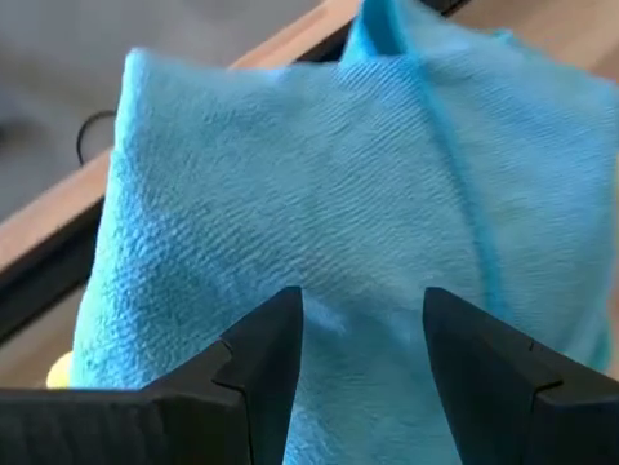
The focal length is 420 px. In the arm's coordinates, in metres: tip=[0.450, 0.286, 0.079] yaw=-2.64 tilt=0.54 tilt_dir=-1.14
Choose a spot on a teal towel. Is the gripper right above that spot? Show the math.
Teal towel: at (341, 181)
Where the gripper would land: (368, 309)
Error right in the picture: about -0.007 m
Error up in the picture: about 0.035 m
Picture right, in the arm's axes = (cos(yaw), sin(yaw)) = (cos(-2.64), sin(-2.64)) = (-0.877, -0.481)
Picture up, in the arm's axes = (-sin(yaw), cos(yaw)) = (0.481, -0.877)
Move = error right * picture right + error up * picture up = -0.007 * (-0.877, -0.481) + 0.035 * (0.481, -0.877) = (0.023, -0.027) m
New position = tip + move = (0.450, 0.286) + (0.023, -0.027) = (0.473, 0.259) m
Length of the move = sqrt(0.023^2 + (-0.027)^2) = 0.035 m
Lined up (within 0.02 m)? 0.035 >= 0.02, so no
